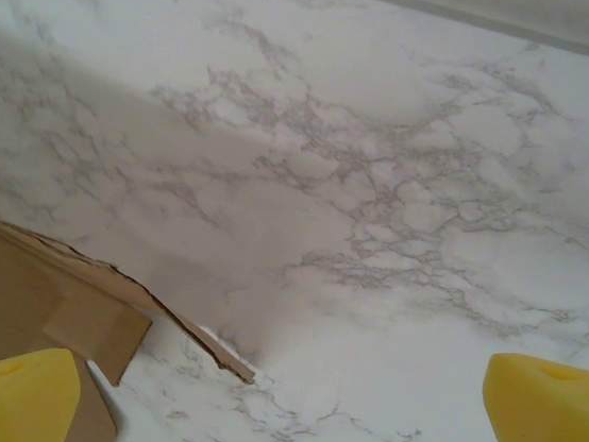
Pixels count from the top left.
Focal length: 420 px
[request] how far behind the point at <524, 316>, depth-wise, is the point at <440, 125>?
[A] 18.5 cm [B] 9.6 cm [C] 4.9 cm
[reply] [C] 4.9 cm
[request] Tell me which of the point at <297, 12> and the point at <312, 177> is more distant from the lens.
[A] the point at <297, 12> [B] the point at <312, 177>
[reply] [A] the point at <297, 12>
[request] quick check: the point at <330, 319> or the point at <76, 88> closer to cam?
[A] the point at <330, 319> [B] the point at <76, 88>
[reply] [A] the point at <330, 319>
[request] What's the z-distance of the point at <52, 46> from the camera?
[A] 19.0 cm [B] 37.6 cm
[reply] [B] 37.6 cm
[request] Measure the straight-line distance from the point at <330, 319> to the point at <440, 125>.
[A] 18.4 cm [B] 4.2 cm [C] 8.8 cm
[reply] [A] 18.4 cm
